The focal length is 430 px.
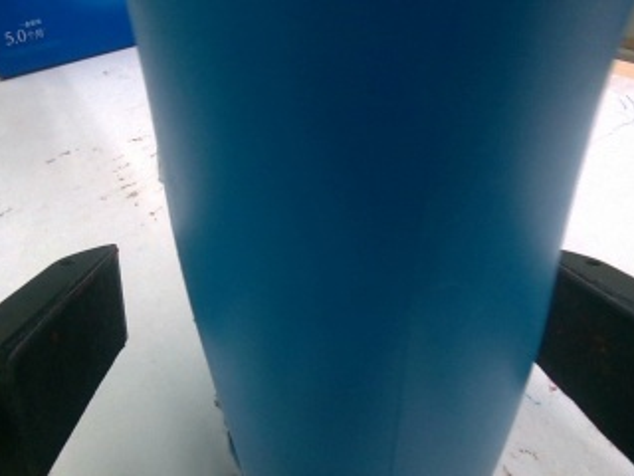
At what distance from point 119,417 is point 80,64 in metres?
0.417

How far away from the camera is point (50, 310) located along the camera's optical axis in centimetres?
6.6

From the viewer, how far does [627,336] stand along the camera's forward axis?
0.243 feet

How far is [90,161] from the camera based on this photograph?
284 millimetres

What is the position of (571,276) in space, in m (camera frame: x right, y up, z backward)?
(0.047, -0.007, -0.083)

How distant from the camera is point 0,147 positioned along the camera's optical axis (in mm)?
313

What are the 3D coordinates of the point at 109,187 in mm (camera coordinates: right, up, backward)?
(-130, 32, -259)

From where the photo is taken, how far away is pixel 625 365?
0.075m

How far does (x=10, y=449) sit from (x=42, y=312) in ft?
0.066

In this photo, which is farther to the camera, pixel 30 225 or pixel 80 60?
pixel 80 60

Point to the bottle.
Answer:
(375, 229)

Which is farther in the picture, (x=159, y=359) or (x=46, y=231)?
(x=46, y=231)

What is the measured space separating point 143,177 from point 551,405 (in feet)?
0.780

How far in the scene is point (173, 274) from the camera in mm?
200

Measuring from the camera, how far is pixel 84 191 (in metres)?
0.258

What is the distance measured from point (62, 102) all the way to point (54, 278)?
366 millimetres

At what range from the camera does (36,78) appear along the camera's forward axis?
0.417 metres

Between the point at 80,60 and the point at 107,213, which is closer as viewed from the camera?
the point at 107,213
